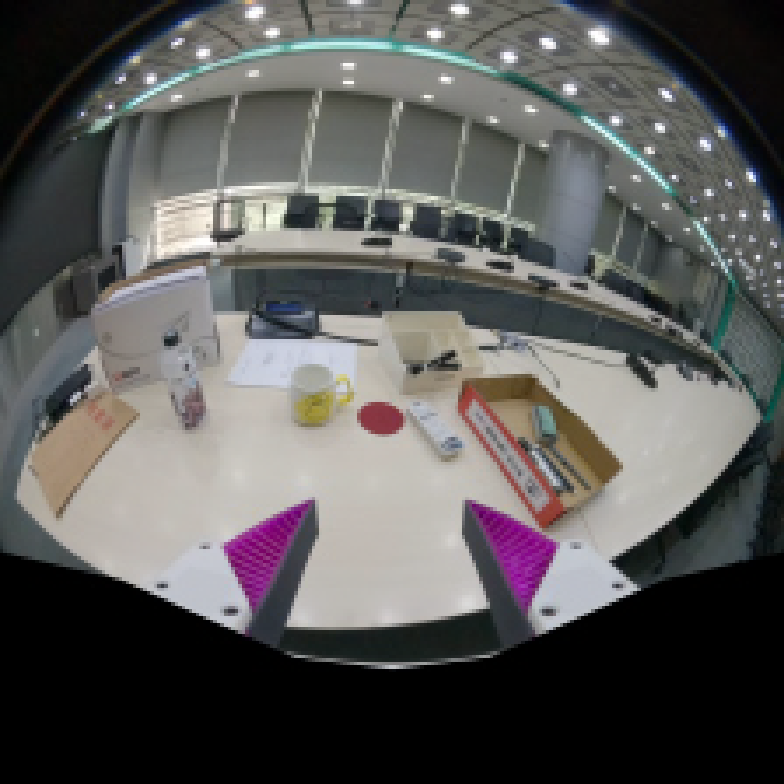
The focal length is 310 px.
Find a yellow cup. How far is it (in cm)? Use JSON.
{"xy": [313, 397], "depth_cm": 51.0}
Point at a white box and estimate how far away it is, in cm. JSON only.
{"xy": [404, 337], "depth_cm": 72.4}
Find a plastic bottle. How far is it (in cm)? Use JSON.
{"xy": [176, 362], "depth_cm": 40.2}
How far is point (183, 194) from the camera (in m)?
3.296
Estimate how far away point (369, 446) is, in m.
0.537
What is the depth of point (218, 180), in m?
3.422
